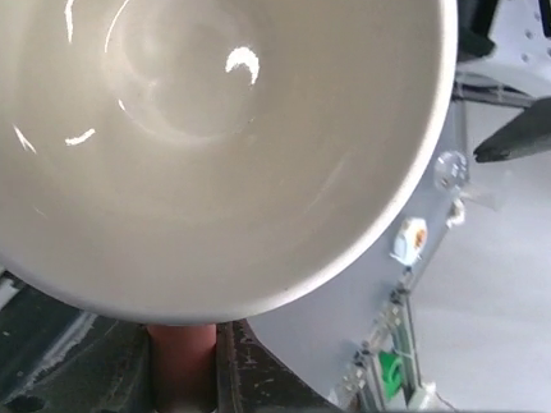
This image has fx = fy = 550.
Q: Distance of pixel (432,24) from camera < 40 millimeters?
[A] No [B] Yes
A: [A] No
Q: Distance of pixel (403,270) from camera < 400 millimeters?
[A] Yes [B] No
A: [B] No
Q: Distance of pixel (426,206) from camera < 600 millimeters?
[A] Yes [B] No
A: [B] No
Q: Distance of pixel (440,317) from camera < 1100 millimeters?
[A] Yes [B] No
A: [B] No
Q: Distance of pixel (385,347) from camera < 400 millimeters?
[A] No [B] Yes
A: [A] No
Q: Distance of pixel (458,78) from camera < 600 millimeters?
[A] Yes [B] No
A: [B] No
